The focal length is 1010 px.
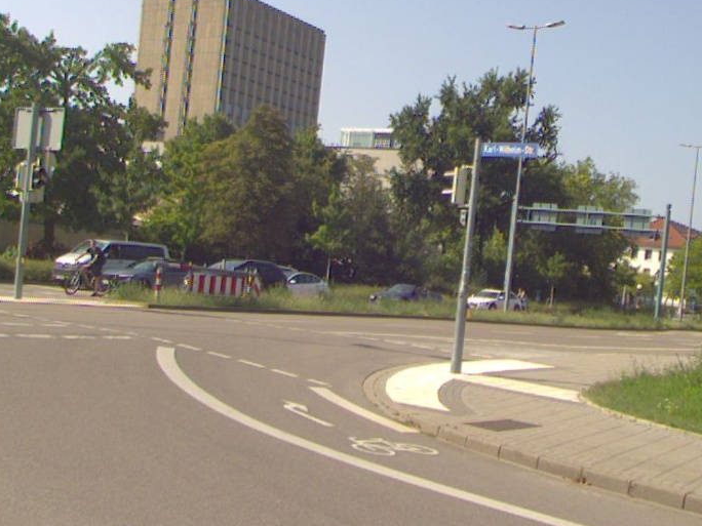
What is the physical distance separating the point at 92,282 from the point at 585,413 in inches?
902

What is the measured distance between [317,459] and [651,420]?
212 inches

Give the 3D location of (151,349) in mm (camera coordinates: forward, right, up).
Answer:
(14678, -2889, -1211)

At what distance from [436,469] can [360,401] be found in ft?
12.0

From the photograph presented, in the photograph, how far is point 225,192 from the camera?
66.0 meters

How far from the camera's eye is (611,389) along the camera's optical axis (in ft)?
46.9

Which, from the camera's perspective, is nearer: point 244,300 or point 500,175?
point 244,300

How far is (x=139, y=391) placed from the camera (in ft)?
36.3

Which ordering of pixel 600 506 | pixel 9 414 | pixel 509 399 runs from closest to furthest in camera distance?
pixel 600 506
pixel 9 414
pixel 509 399

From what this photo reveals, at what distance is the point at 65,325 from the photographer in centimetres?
1720

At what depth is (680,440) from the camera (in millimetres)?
11108

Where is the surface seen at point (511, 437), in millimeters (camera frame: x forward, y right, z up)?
(10454, 1667, -1744)

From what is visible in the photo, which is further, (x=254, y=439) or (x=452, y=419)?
(x=452, y=419)

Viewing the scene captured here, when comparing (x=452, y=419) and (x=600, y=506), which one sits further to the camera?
(x=452, y=419)

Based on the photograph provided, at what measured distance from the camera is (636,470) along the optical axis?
30.7ft

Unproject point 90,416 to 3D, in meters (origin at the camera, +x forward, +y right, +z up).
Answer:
(9.17, -2.36, -1.35)

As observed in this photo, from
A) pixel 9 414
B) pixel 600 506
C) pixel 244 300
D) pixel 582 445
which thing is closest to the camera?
pixel 600 506

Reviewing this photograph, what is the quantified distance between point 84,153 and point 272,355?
33881mm

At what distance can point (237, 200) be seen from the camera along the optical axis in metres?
64.5

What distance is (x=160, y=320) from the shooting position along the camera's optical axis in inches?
844

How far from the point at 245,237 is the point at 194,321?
143 feet

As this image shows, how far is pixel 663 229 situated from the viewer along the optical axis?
6551 centimetres

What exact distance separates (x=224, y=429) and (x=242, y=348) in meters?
6.56
